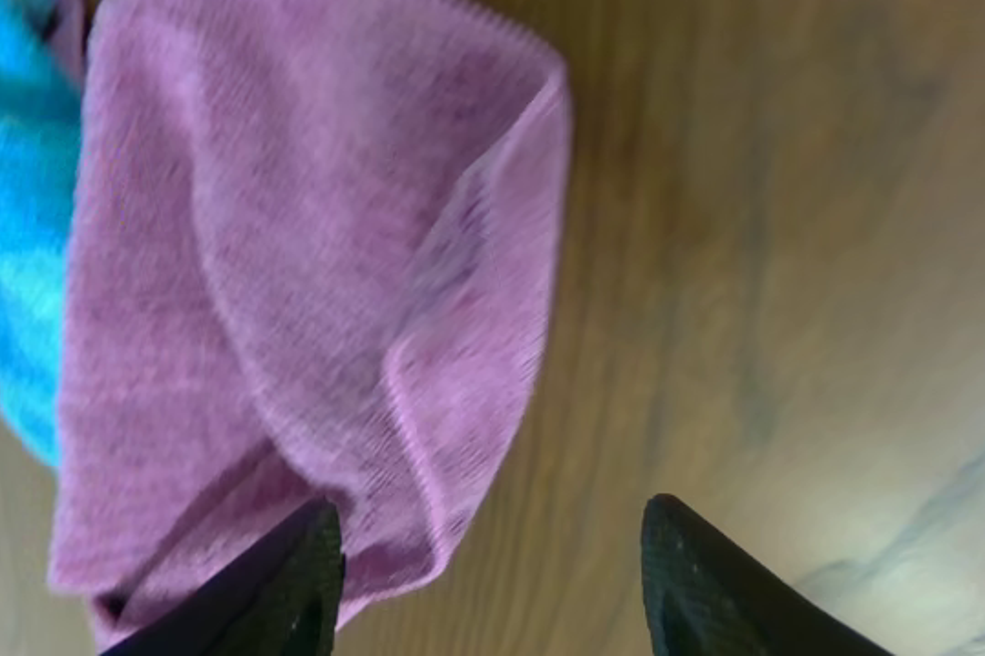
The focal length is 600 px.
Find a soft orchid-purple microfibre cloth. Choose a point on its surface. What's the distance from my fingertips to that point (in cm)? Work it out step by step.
Where the fingertips would meet: at (483, 542), depth ≈ 9.5 cm
Soft orchid-purple microfibre cloth: at (313, 245), depth ≈ 17.1 cm
Forward = object depth − fingertip depth = 17.1 − 9.5 = 7.6 cm
Right of the fingertips ≈ -4.9 cm
Down from the fingertips ≈ -5.8 cm
Straight-line distance = √(forward² + right² + down²) = √(7.6² + (-4.9)² + (-5.8)²) = 10.7 cm
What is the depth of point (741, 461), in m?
0.14
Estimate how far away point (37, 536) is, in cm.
38.2
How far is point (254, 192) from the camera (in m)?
0.16
